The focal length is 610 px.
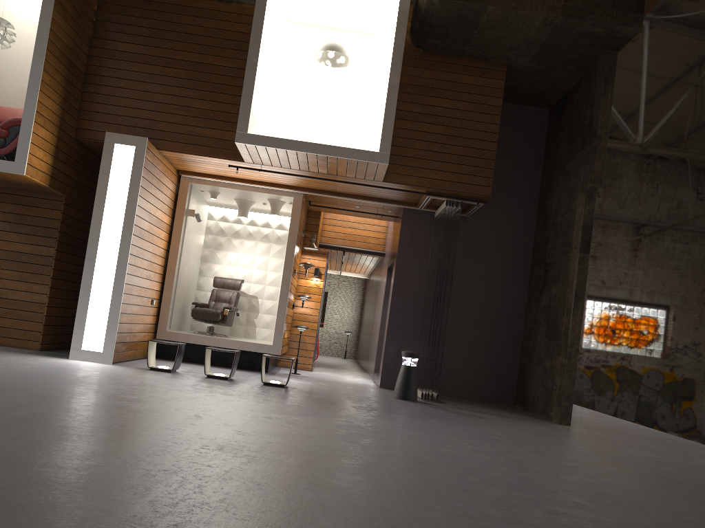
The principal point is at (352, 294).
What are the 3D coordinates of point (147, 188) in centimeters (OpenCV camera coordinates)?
(-286, -149, 853)

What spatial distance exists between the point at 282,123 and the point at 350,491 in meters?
7.44

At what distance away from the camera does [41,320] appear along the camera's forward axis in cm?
853

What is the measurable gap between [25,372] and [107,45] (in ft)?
16.7

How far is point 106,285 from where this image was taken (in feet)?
26.6

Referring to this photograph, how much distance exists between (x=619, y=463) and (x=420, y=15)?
608cm

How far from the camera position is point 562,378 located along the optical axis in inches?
324

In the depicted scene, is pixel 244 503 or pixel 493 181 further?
pixel 493 181

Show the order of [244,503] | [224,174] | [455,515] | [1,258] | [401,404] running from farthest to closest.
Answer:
[224,174] > [1,258] > [401,404] > [455,515] > [244,503]

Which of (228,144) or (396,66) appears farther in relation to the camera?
(228,144)

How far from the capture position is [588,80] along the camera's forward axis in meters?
8.76

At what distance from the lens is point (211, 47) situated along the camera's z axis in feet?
29.0

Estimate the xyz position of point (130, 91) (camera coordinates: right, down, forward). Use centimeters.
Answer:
(-319, -293, 876)

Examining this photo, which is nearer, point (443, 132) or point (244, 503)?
point (244, 503)

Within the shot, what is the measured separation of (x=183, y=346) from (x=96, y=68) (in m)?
4.23

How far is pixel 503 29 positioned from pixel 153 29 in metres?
4.94

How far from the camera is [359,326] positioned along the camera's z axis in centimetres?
1950

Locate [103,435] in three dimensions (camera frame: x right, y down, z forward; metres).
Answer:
(-1.56, 0.89, 3.83)

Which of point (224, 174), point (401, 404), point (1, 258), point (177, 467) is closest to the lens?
point (177, 467)

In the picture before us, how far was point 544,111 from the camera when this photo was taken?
1041 centimetres

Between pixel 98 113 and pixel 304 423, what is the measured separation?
5.95 metres

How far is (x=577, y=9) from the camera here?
7.59 meters

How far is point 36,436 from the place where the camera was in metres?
3.56
